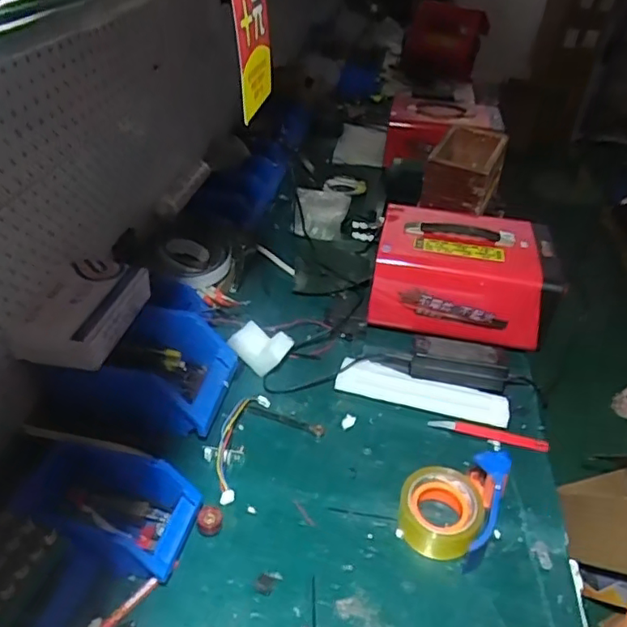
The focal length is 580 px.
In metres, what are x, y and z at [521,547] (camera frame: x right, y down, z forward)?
(0.257, 0.289, 0.713)

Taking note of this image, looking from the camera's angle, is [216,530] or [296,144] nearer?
[216,530]

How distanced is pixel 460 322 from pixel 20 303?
0.671 m

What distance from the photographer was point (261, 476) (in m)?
0.767

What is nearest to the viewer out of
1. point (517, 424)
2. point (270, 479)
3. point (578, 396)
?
point (270, 479)

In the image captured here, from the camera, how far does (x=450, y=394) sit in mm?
891

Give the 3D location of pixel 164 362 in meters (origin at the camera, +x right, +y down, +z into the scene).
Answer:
(-0.228, 0.075, 0.880)

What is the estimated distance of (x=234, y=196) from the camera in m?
1.245

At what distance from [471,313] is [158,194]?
62.7cm

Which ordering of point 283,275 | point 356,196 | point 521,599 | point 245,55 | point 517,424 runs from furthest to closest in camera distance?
point 356,196, point 283,275, point 517,424, point 521,599, point 245,55

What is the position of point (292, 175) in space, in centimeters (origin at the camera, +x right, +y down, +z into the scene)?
(-5.3, -35.5, 148.1)

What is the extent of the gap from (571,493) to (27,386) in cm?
122.1

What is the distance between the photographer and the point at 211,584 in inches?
25.52

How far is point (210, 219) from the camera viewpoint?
1.155m

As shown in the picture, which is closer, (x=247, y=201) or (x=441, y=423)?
(x=441, y=423)

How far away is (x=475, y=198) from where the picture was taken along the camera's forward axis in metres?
1.210

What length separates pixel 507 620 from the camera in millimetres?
634

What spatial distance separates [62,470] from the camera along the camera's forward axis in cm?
70.1

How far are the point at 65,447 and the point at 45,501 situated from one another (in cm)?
6.5

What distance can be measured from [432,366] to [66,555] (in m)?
0.572

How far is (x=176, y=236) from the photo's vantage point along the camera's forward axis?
1.043 m

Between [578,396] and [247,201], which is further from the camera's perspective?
[578,396]

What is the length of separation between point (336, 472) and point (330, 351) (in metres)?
0.253
